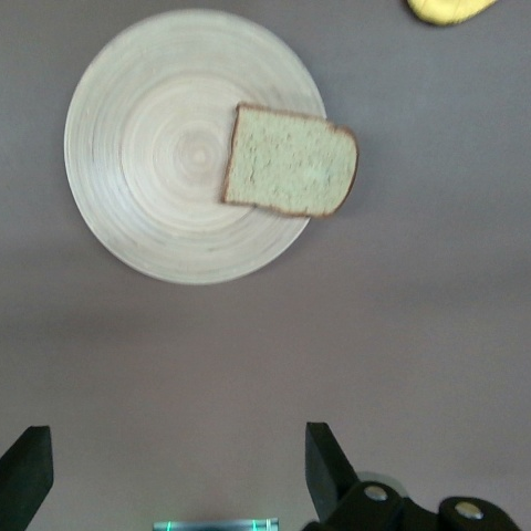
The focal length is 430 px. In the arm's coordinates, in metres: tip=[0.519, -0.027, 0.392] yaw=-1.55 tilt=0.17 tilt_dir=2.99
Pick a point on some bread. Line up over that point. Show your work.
Bread: at (291, 166)
Spot straight below the gripper: (208, 241)
Gap right in the picture: about 0.096 m
Gap up in the picture: about 0.090 m
Picture right, in the arm's axes = (cos(yaw), sin(yaw)) = (cos(-1.55), sin(-1.55)) = (0.021, -1.000)
Picture up, in the arm's axes = (-sin(yaw), cos(yaw)) = (1.000, 0.021)
Move = gap right * picture right + gap up * picture up = 0.096 * (0.021, -1.000) + 0.090 * (1.000, 0.021) = (0.092, -0.094) m
New position = tip + move = (0.519, -0.027) + (0.092, -0.094) = (0.611, -0.121) m
Length of the move = sqrt(0.092^2 + (-0.094)^2) = 0.132 m
Lined up before moving (within 0.02 m)? 0.132 >= 0.02, so no
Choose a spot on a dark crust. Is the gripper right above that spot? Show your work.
Dark crust: at (343, 129)
Spot straight below the gripper: (208, 241)
Gap right in the picture: about 0.149 m
Gap up in the picture: about 0.128 m
Picture right, in the arm's axes = (cos(yaw), sin(yaw)) = (cos(-1.55), sin(-1.55)) = (0.021, -1.000)
Picture up, in the arm's axes = (-sin(yaw), cos(yaw)) = (1.000, 0.021)
Move = gap right * picture right + gap up * picture up = 0.149 * (0.021, -1.000) + 0.128 * (1.000, 0.021) = (0.131, -0.146) m
New position = tip + move = (0.519, -0.027) + (0.131, -0.146) = (0.650, -0.173) m
Length of the move = sqrt(0.131^2 + (-0.146)^2) = 0.196 m
Lined up (within 0.02 m)? 0.196 >= 0.02, so no
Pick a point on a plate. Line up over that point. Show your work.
Plate: at (152, 113)
Spot straight below the gripper: (208, 241)
Gap right in the picture: about -0.064 m
Gap up in the picture: about 0.153 m
Picture right, in the arm's axes = (cos(yaw), sin(yaw)) = (cos(-1.55), sin(-1.55)) = (0.021, -1.000)
Picture up, in the arm's axes = (-sin(yaw), cos(yaw)) = (1.000, 0.021)
Move = gap right * picture right + gap up * picture up = -0.064 * (0.021, -1.000) + 0.153 * (1.000, 0.021) = (0.152, 0.067) m
New position = tip + move = (0.519, -0.027) + (0.152, 0.067) = (0.671, 0.040) m
Length of the move = sqrt(0.152^2 + 0.067^2) = 0.166 m
Lined up before moving (within 0.02 m)? 0.166 >= 0.02, so no
